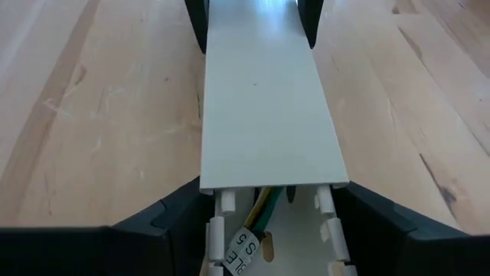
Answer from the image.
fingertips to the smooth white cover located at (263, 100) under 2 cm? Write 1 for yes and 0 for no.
0

